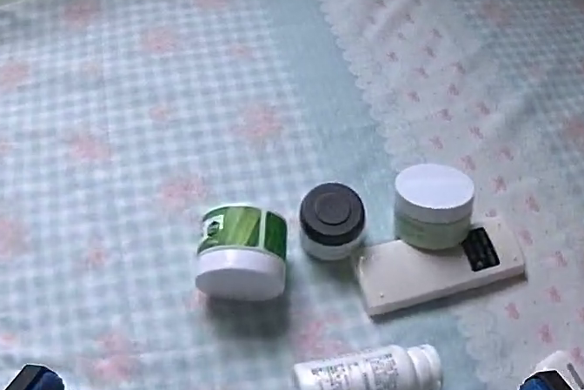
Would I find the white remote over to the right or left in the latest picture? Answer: Right
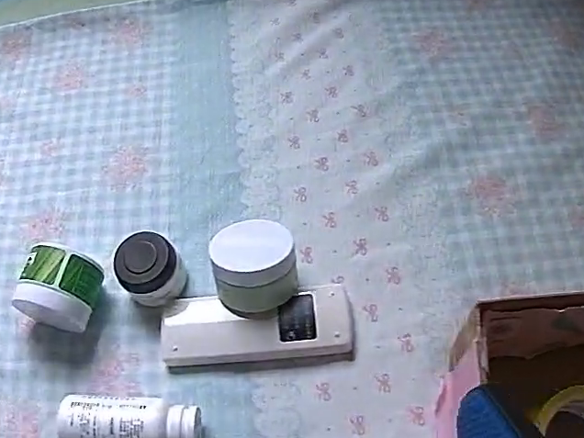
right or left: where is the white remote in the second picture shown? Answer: Left
